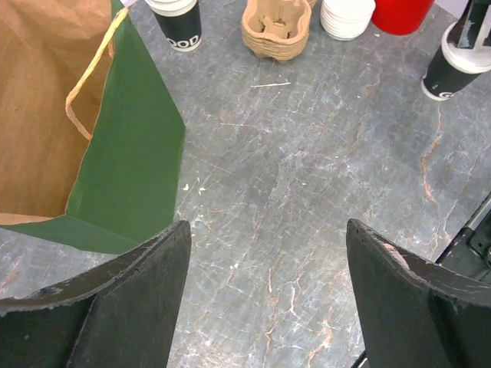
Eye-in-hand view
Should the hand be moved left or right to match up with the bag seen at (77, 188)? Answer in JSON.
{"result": "left"}
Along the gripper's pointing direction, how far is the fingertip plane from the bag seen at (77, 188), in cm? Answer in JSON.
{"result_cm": 7.0}
